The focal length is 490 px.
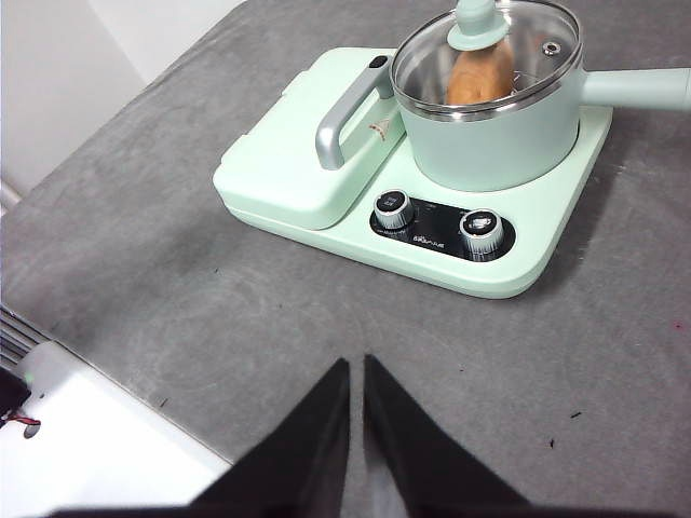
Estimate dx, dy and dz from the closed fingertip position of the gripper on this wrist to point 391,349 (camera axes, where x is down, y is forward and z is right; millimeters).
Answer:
(52, 307, 32)

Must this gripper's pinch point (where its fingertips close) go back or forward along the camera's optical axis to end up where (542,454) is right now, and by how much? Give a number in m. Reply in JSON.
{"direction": "forward", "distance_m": 0.218}

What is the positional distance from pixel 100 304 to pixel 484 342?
1.483 ft

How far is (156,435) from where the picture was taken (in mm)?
450

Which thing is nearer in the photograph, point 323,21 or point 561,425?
point 561,425

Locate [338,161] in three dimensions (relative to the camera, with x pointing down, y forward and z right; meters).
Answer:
(-0.091, 0.460, -0.015)

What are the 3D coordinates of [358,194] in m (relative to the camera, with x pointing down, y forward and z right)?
(-0.061, 0.474, 0.005)

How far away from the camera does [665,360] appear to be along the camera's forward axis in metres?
0.35

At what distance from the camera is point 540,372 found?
377 mm

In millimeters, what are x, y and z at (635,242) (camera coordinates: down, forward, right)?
(-13, 421, 242)

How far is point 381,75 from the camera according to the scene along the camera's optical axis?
1.568 ft

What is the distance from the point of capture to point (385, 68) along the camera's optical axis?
47.9 centimetres

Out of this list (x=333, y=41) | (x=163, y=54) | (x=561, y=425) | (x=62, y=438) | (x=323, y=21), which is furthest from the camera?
(x=163, y=54)

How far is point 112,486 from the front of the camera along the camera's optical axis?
0.43 metres

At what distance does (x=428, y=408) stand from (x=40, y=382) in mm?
432

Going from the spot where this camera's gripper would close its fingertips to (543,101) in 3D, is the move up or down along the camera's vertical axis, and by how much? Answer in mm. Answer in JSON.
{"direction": "up", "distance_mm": 148}

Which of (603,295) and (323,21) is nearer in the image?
(603,295)

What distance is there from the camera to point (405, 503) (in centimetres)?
7.2

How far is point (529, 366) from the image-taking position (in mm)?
382

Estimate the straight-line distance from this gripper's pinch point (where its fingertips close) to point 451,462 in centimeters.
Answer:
5.0

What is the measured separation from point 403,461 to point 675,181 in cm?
47.7

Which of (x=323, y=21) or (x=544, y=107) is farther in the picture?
(x=323, y=21)

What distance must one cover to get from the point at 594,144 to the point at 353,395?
30.4 centimetres

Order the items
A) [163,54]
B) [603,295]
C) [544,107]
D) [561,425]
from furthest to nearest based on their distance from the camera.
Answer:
1. [163,54]
2. [603,295]
3. [544,107]
4. [561,425]

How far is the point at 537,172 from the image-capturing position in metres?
0.42

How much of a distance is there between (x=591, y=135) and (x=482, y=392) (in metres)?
0.25

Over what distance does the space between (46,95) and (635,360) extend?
161.0 centimetres
